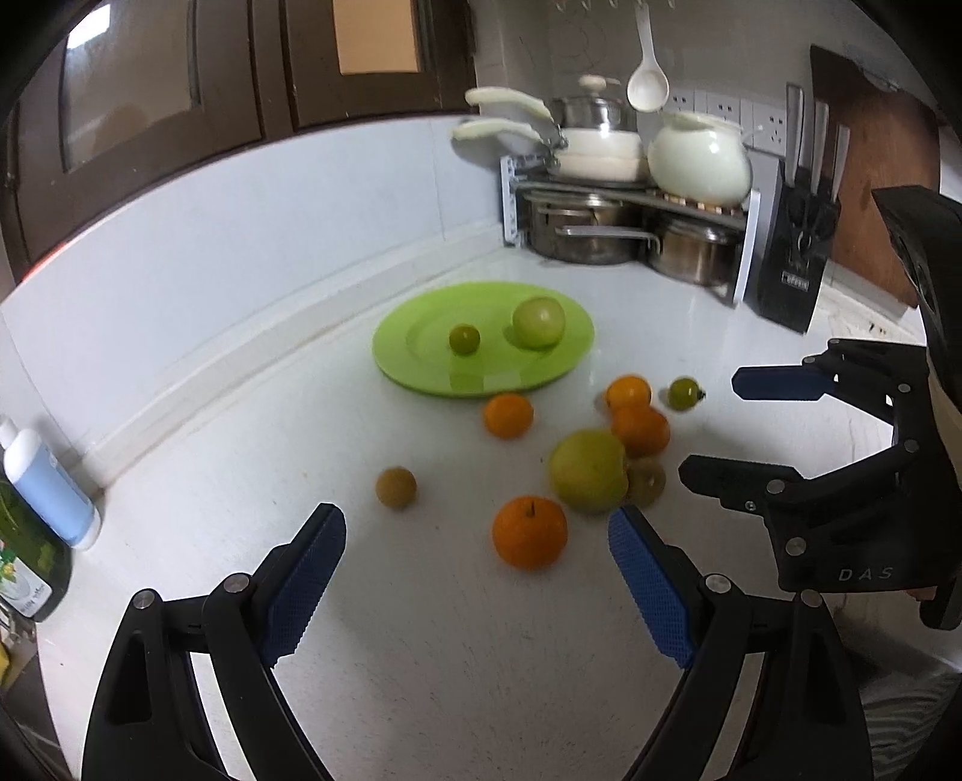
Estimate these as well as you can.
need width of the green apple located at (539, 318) 4.9 cm, roughly.
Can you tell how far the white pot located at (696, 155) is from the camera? Somewhere near 31.9 cm.
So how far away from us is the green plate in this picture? Around 35.5 cm.
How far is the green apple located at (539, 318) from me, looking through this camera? Close to 32.2 cm.
